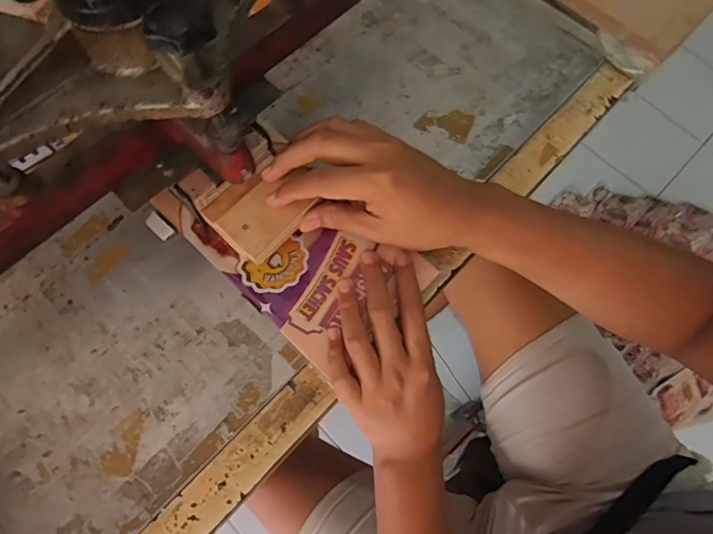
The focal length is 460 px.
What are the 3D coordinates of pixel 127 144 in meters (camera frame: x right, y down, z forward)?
(-0.165, -0.089, 0.331)

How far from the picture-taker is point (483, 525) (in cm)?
52.3

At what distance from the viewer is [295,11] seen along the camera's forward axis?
36.0cm

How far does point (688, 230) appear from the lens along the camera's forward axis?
1.281 meters

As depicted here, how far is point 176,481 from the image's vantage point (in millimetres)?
324

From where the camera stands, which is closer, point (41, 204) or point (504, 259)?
point (41, 204)

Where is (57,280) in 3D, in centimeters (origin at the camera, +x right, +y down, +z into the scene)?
(-24.2, 1.1, 37.2)

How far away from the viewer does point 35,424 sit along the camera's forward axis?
1.095 feet

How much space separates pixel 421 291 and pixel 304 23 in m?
0.238

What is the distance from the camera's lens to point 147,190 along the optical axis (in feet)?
1.169

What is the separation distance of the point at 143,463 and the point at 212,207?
0.654ft

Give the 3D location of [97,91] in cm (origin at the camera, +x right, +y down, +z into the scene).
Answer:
(-15.1, -10.2, 26.7)

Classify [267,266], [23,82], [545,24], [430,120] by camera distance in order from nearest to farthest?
[23,82] → [267,266] → [430,120] → [545,24]

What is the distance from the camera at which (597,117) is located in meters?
0.444

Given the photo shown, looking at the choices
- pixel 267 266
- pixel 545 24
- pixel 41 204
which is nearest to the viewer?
pixel 41 204

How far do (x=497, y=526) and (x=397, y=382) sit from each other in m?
0.288

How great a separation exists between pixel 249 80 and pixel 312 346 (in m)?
0.220

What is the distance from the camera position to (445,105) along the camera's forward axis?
0.436 metres

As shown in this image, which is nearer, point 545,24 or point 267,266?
point 267,266

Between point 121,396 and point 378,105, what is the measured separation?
1.089 feet

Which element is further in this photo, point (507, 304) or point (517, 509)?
point (507, 304)

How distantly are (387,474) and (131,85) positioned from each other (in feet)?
1.120

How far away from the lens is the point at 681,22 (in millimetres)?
486
